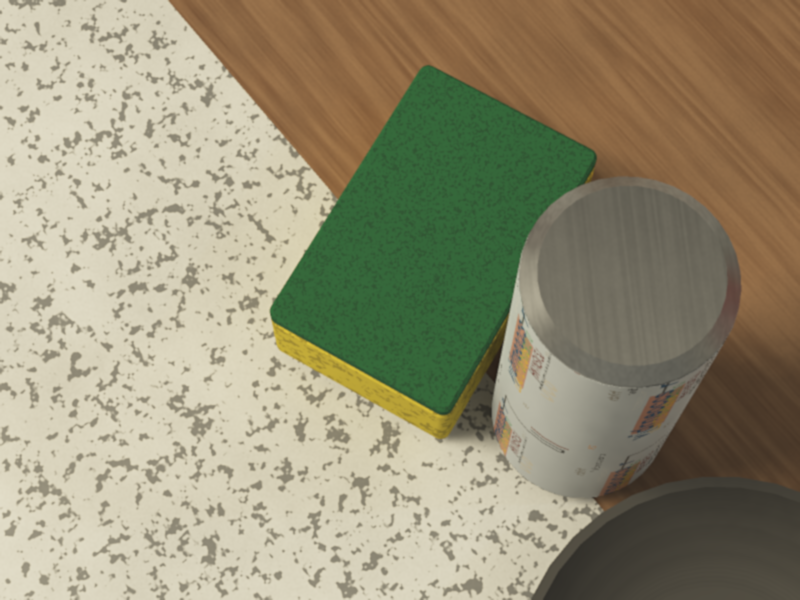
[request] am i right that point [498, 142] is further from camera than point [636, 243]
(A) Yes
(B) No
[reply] A
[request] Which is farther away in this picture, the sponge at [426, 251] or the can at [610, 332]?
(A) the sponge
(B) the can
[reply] A
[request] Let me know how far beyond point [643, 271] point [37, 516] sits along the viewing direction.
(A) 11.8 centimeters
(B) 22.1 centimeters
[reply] A
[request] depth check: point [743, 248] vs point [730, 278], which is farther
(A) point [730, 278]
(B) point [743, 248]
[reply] B
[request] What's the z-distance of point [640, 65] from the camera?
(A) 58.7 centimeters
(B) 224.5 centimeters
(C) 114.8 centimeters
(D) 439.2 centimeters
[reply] A
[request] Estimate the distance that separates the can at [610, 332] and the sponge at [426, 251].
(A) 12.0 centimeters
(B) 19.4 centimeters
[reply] A
